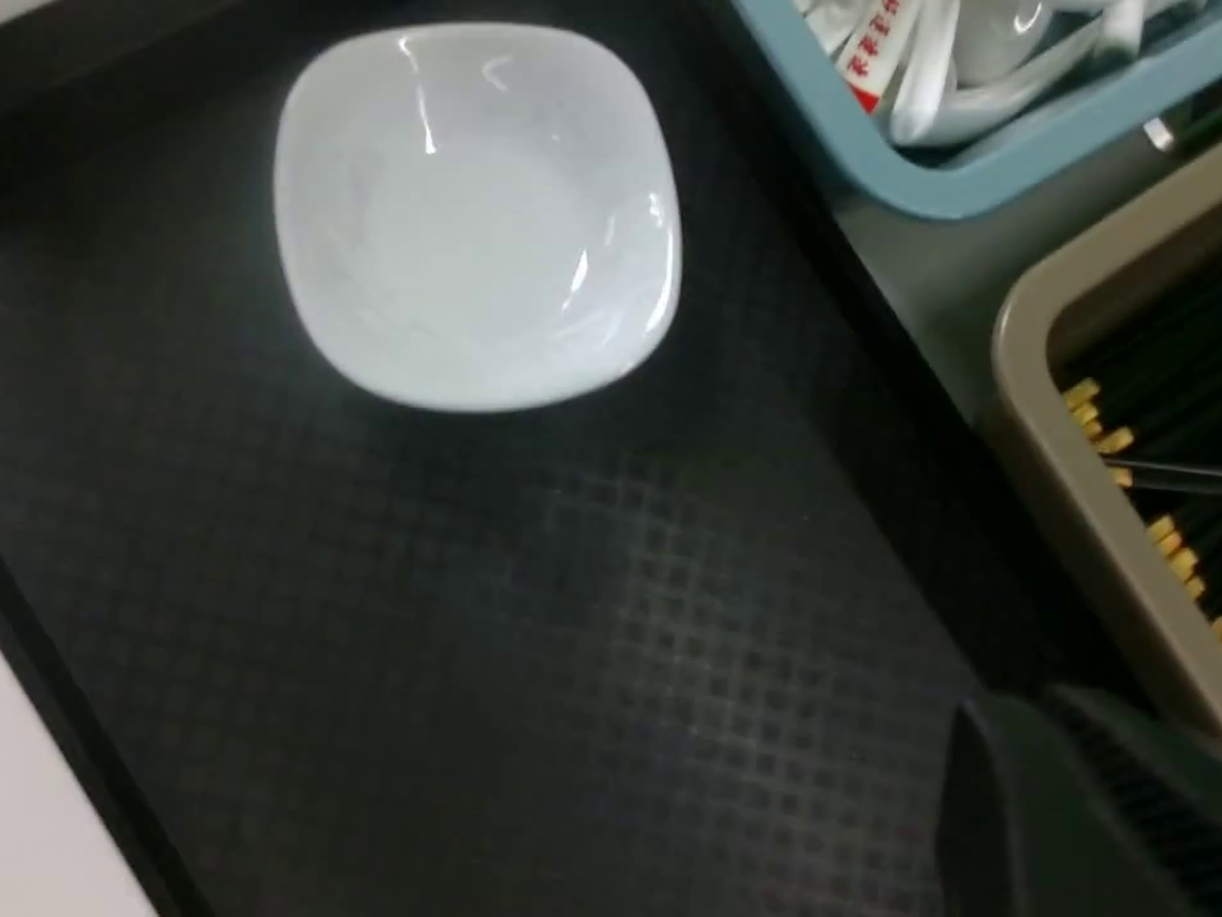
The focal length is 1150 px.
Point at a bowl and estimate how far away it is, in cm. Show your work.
Position in the image: (483, 246)
Edge pixels: (279, 238), (675, 195)
Span in pixels = sqrt((675 - 279)^2 + (238 - 195)^2) = 398 px
True span ≈ 12.7 cm
Depth = focal length * true span / span in pixels = 1150 * 12.7 / 398 = 36.7 cm
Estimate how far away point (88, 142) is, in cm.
38.0
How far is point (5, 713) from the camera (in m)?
0.355
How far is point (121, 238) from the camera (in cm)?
38.1
